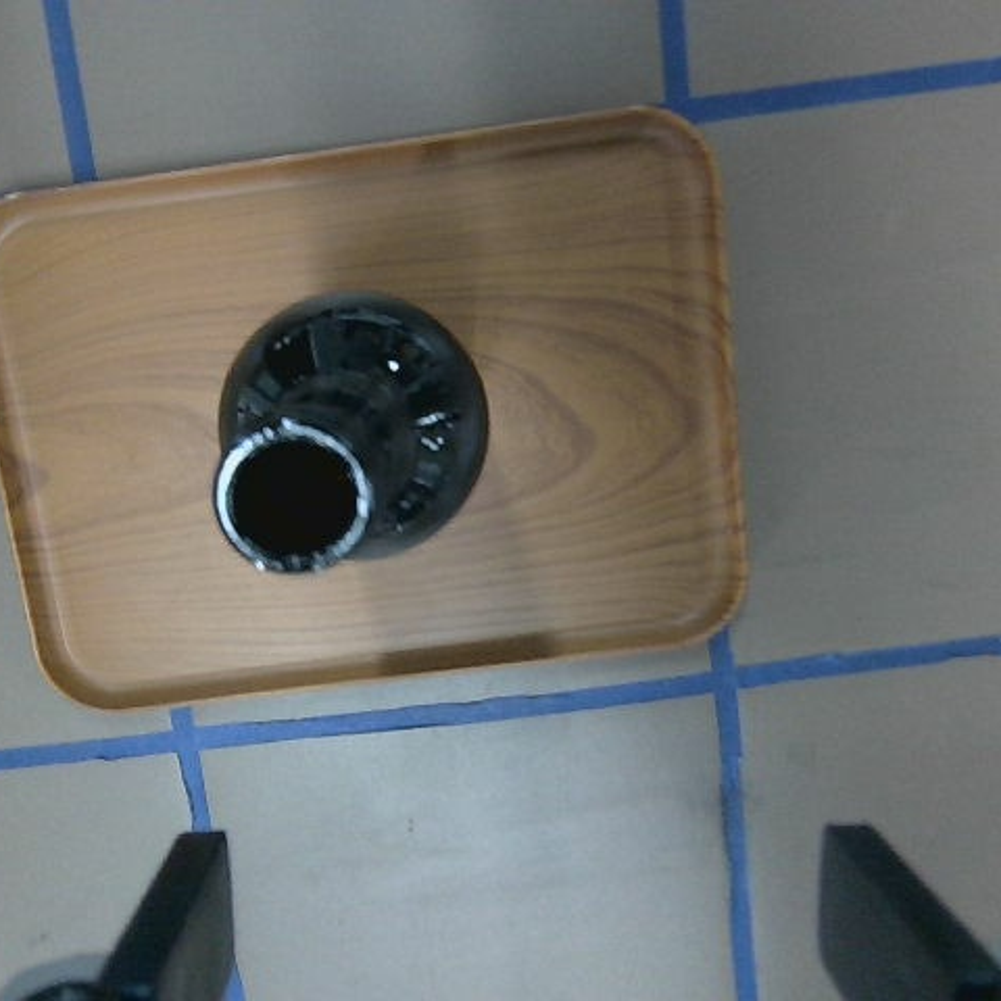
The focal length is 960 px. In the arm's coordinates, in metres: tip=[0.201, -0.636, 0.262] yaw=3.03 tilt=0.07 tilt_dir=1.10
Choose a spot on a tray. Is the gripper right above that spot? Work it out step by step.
Tray: at (555, 240)
Where the gripper would land: (486, 535)
Error right in the image ≈ 0.028 m
Error up in the image ≈ 0.123 m
Image right, in the arm's axes = (cos(yaw), sin(yaw)) = (cos(3.03), sin(3.03)) = (-0.994, 0.111)
Image up, in the arm's axes = (-sin(yaw), cos(yaw)) = (-0.111, -0.994)
Move = error right * image right + error up * image up = 0.028 * (-0.994, 0.111) + 0.123 * (-0.111, -0.994) = (-0.041, -0.119) m
New position = tip + move = (0.201, -0.636) + (-0.041, -0.119) = (0.160, -0.755) m
Distance to move = sqrt((-0.041)^2 + (-0.119)^2) = 0.126 m
Lined up (within 0.02 m)? 0.126 >= 0.02, so no
